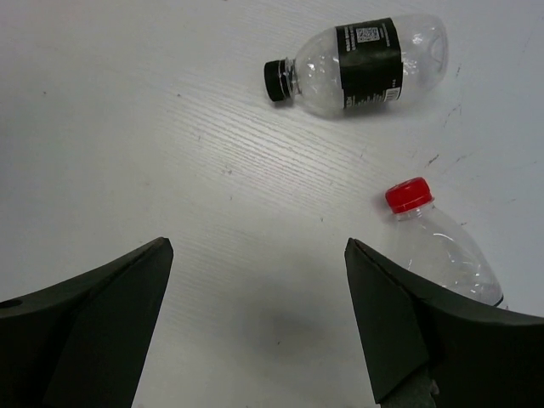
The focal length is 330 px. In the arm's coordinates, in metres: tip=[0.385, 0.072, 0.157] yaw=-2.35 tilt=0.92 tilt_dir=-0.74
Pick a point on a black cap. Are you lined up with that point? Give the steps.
Black cap: pixel (276, 82)
Going straight down, the gripper lands at: (274, 233)
Error right in the image ~ 0.003 m
Error up in the image ~ 0.122 m
Image right, in the arm's axes = (cos(yaw), sin(yaw)) = (cos(-2.35), sin(-2.35)) = (-0.703, -0.711)
Image up, in the arm's axes = (-sin(yaw), cos(yaw)) = (0.711, -0.703)
Move = error right * image right + error up * image up = 0.003 * (-0.703, -0.711) + 0.122 * (0.711, -0.703) = (0.085, -0.088) m
Target = tip + move = (0.385, 0.072) + (0.085, -0.088) = (0.470, -0.016) m
Distance to move = sqrt(0.085**2 + (-0.088)**2) = 0.122 m
Lined up (within 0.02 m)? 0.122 >= 0.02, so no
